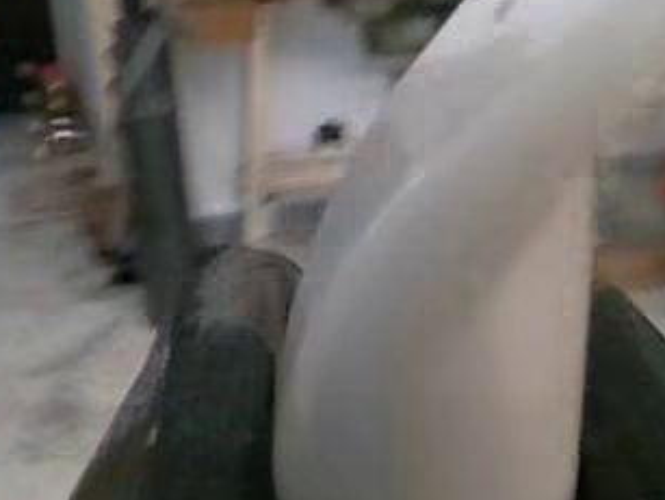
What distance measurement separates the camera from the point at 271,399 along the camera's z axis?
6.6 centimetres

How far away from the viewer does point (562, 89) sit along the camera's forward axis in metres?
0.065

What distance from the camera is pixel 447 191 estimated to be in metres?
0.067

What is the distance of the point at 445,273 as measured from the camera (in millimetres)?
64

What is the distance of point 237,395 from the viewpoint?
0.067m

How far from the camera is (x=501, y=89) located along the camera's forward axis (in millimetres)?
67

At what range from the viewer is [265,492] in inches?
2.45
